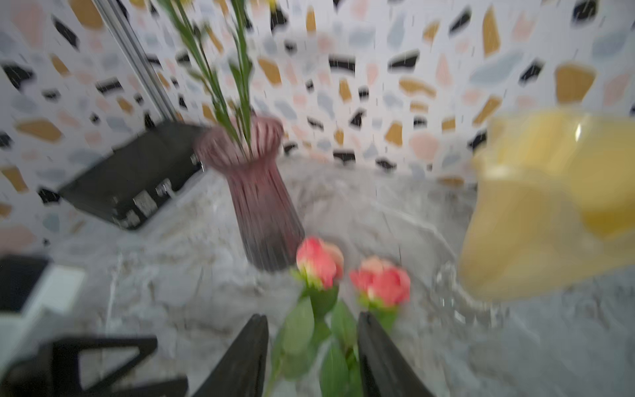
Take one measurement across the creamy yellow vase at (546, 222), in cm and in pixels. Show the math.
Actual size ≈ 15.3 cm
Opposite edges: (546, 109), (546, 291)
Apparent size = 291 - 109 = 182 px
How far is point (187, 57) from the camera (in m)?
0.53
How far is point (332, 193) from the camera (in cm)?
47.7
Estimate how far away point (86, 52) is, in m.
0.49
